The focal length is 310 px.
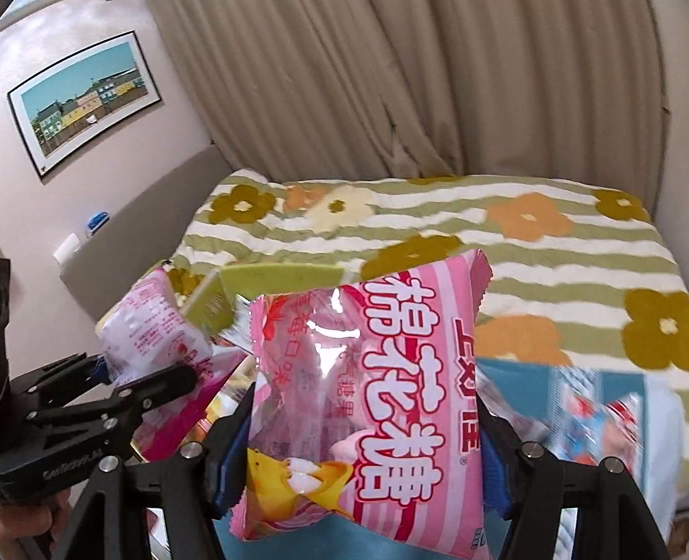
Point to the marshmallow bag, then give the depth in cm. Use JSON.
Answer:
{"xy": [373, 393], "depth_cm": 8.4}

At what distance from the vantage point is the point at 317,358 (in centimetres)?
9.2

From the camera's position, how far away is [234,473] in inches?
2.79

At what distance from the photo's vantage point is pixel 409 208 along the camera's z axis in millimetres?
1005

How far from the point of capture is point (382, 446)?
78mm

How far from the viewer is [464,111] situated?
3.315 ft

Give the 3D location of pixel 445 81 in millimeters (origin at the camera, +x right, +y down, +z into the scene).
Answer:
(363, -758, 935)

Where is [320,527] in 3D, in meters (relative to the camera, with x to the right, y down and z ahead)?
(-0.029, 0.258, 0.244)

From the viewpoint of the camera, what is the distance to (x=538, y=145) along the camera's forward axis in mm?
930

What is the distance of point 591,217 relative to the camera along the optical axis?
0.70 meters

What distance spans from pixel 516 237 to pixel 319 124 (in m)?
1.01

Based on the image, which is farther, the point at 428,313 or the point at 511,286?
the point at 511,286

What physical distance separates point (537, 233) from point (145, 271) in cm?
143.1

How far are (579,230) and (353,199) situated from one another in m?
0.78

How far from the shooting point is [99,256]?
955mm

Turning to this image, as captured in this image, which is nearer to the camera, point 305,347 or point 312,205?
point 305,347

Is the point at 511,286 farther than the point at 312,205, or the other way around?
the point at 312,205

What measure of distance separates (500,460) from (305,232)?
1.05 m
